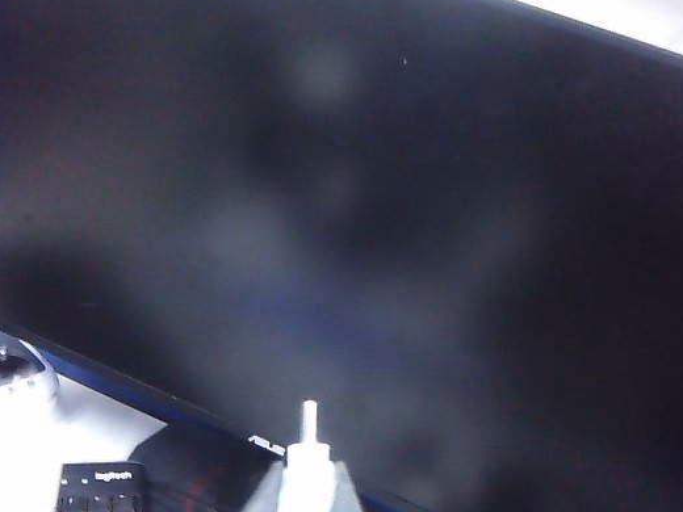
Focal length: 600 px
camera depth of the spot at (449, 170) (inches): 14.0
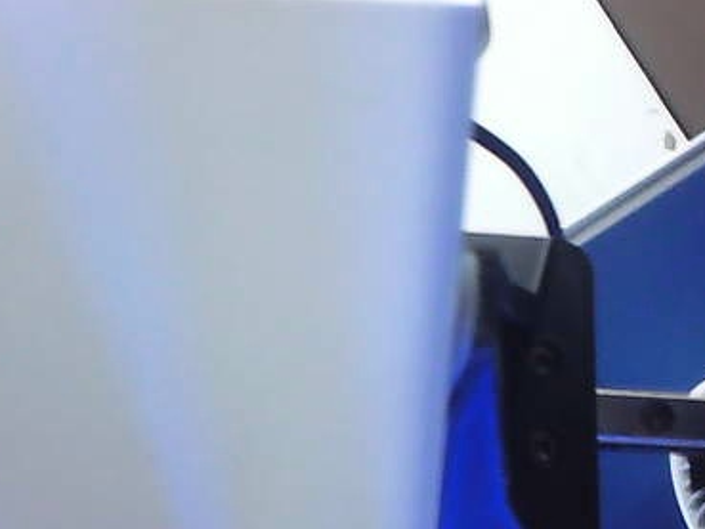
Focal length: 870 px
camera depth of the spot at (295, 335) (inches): 2.7
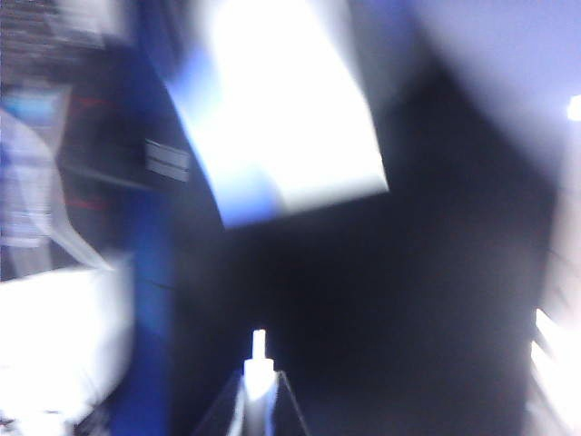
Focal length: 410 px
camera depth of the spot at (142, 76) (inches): 20.4
